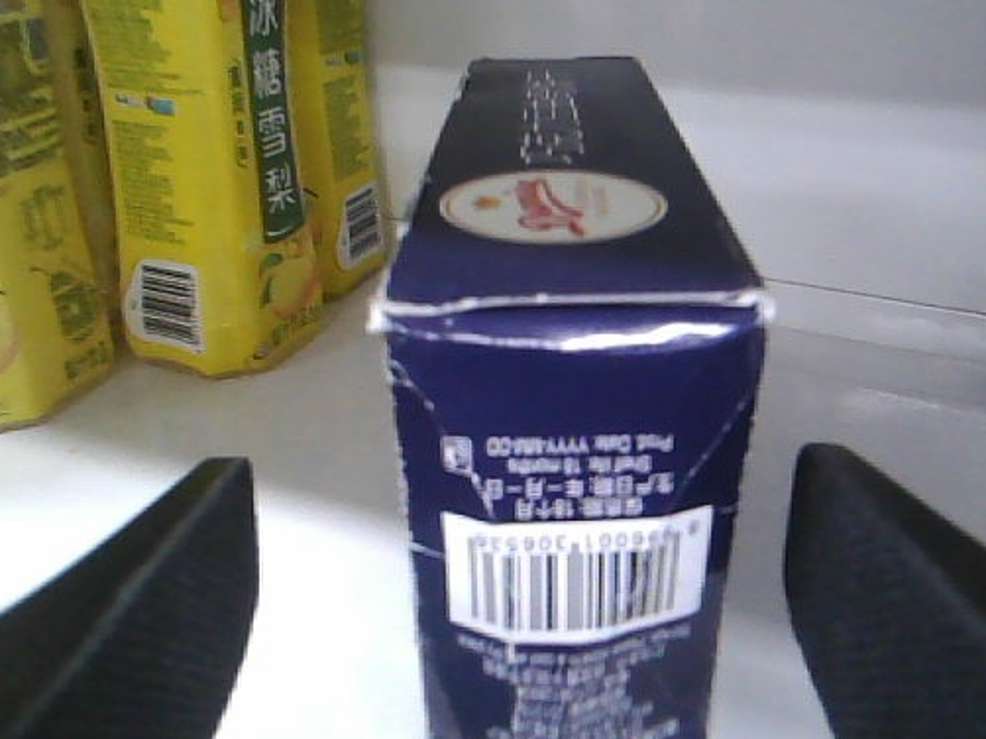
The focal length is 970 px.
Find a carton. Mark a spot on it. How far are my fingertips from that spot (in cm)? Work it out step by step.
Where the fingertips would meet: pixel (524, 523), depth ≈ 12.0 cm
Carton: pixel (568, 488), depth ≈ 10.7 cm
Forward = object depth - fingertip depth = 10.7 - 12.0 = -1.3 cm
Right of the fingertips ≈ 0.5 cm
Down from the fingertips ≈ -0.7 cm
Straight-line distance = √(forward² + right² + down²) = √((-1.3)² + 0.5² + (-0.7)²) = 1.6 cm
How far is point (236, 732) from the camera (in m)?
0.201
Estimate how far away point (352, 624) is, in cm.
23.0
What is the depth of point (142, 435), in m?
0.303
